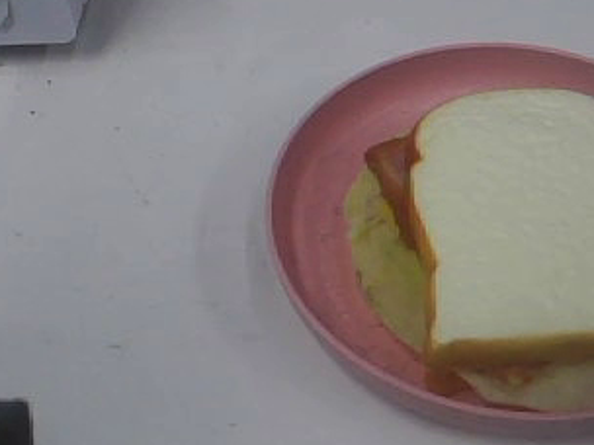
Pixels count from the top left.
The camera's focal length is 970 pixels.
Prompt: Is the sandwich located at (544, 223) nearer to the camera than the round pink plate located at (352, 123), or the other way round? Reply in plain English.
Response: Of the round pink plate located at (352, 123) and the sandwich located at (544, 223), the shallower in depth is the sandwich.

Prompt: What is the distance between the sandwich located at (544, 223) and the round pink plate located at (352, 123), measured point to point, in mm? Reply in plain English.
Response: The distance from the sandwich located at (544, 223) to the round pink plate located at (352, 123) is 124 millimetres.

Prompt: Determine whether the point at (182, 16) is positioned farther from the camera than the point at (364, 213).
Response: Yes.

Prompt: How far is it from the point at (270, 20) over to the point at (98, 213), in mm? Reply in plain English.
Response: The 3D distance between the point at (270, 20) and the point at (98, 213) comes to 162 millimetres.

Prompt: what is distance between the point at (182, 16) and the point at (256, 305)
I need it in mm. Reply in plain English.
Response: Straight-line distance, the point at (182, 16) to the point at (256, 305): 208 millimetres.

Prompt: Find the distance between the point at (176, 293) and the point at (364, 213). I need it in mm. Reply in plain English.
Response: distance from the point at (176, 293) to the point at (364, 213) is roughly 91 millimetres

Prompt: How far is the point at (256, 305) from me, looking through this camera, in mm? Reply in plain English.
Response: In this image, the depth of the point at (256, 305) is roughly 430 millimetres.

